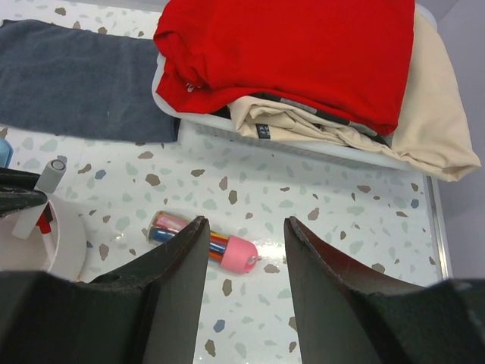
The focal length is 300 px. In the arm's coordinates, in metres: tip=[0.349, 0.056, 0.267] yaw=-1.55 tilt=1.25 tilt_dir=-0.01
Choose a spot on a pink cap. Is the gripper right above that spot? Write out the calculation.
Pink cap: at (239, 258)
Where the gripper would land: (230, 269)
Gap right in the picture ≈ 0.011 m
Gap up in the picture ≈ 0.012 m
Picture right, in the arm's axes = (cos(yaw), sin(yaw)) = (cos(-1.55), sin(-1.55)) = (0.021, -1.000)
Picture up, in the arm's axes = (-sin(yaw), cos(yaw)) = (1.000, 0.021)
Move = gap right × picture right + gap up × picture up = 0.011 × (0.021, -1.000) + 0.012 × (1.000, 0.021) = (0.012, -0.011) m
Target = tip + move = (0.349, 0.056) + (0.012, -0.011) = (0.361, 0.045) m
Length of the move = √(0.012² + (-0.011)²) = 0.016 m
Lined up (within 0.02 m)? 0.016 < 0.02, so yes
